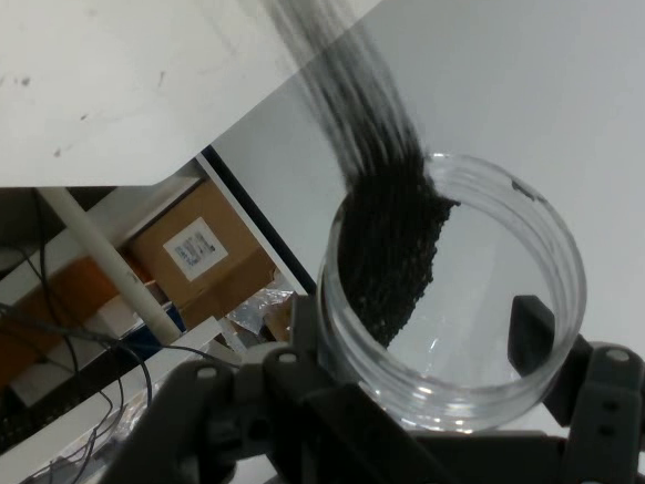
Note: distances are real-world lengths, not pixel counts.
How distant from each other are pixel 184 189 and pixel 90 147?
78.1 centimetres

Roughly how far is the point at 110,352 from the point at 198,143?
0.611 m

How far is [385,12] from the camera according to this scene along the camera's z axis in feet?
3.588

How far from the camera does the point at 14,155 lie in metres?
0.490

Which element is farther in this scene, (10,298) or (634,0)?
(10,298)

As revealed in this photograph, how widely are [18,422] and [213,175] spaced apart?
0.619 metres

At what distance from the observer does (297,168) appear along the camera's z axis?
118.3 centimetres

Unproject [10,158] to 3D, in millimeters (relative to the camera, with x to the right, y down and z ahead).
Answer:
(-227, -61, 489)

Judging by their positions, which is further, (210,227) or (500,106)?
(210,227)

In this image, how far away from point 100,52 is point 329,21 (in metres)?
0.330

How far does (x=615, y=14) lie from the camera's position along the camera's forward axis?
955 millimetres

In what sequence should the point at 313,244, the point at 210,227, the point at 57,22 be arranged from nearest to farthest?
the point at 57,22, the point at 313,244, the point at 210,227

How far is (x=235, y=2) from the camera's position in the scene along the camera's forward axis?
0.511m

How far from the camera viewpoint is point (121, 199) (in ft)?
4.022

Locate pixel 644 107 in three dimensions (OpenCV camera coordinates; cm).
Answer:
(45.4, -19.0, 96.4)

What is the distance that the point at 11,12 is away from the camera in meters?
0.344

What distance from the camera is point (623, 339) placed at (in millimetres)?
1046

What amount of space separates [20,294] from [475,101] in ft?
2.913

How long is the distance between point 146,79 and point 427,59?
639 mm

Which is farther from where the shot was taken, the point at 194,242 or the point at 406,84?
the point at 194,242

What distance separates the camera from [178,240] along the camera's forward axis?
1.392 m

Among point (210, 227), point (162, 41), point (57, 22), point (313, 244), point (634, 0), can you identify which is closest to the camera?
point (57, 22)

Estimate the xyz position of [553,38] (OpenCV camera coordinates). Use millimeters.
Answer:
(333, -295, 985)
